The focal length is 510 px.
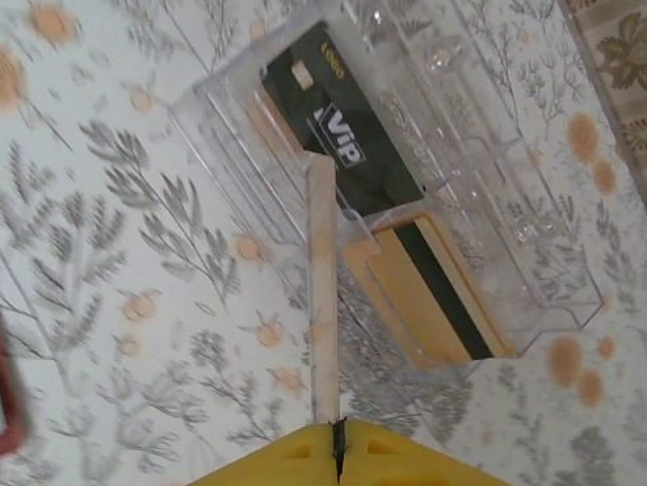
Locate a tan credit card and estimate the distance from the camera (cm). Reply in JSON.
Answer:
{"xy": [324, 281], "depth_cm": 8.4}

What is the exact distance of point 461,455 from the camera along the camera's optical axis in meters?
0.337

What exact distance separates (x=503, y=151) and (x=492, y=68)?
0.060 m

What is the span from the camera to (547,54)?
15.86 inches

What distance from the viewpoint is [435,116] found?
34.1cm

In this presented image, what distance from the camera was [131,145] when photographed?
24.8cm

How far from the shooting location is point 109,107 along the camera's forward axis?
0.244 metres

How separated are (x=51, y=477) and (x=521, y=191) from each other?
1.116 ft

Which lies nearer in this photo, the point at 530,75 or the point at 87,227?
the point at 87,227

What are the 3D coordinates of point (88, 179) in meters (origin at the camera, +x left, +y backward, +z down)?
(0.108, -0.238, -0.029)

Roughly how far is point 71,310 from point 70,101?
0.312 ft

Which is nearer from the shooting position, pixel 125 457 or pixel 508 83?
pixel 125 457

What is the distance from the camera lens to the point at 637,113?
45.8 centimetres

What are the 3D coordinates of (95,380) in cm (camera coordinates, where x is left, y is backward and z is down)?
(10.5, -23.4, 6.3)

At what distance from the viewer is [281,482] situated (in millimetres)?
70

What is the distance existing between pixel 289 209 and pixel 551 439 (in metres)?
0.272

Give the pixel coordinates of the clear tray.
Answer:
[484,189]

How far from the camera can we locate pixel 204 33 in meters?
0.268

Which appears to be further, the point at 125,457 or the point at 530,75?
the point at 530,75
